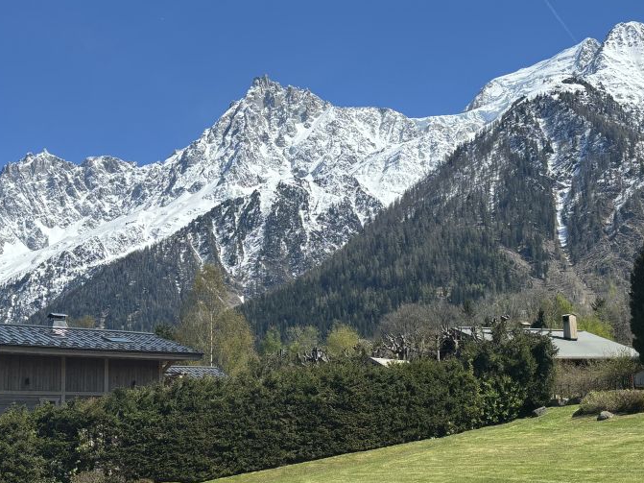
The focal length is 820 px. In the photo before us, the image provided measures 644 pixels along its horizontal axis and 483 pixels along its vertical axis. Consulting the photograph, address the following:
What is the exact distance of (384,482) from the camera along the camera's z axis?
74.8 ft

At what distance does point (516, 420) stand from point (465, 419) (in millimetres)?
2668

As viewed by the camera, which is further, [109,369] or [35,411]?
[109,369]

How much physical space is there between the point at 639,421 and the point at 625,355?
12.6 meters

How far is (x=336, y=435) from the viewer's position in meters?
30.0

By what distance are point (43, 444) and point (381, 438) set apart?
1213 centimetres

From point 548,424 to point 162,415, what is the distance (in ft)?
47.1

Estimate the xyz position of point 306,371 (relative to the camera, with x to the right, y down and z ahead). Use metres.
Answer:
(-0.55, 4.89, 30.53)

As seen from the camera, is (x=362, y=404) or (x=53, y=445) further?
(x=362, y=404)

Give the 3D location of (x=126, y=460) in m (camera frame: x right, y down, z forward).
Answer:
(-6.33, 7.13, 26.59)

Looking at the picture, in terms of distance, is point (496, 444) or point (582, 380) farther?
point (582, 380)

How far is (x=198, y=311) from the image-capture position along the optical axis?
230 feet

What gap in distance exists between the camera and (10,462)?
24755 mm

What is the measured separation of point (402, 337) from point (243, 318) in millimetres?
19652

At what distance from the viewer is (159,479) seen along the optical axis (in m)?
27.2

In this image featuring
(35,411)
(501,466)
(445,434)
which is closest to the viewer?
(501,466)

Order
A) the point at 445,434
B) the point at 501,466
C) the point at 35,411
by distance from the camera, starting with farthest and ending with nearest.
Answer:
1. the point at 445,434
2. the point at 35,411
3. the point at 501,466

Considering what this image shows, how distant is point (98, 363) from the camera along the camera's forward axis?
3675 centimetres

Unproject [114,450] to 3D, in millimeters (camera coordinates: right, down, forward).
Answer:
(-6664, 6785, 26496)

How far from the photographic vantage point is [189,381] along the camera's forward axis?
28.4 meters

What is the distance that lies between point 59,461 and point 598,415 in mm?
19019

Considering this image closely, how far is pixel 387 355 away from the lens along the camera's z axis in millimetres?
58108

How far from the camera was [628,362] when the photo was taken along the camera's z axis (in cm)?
3597
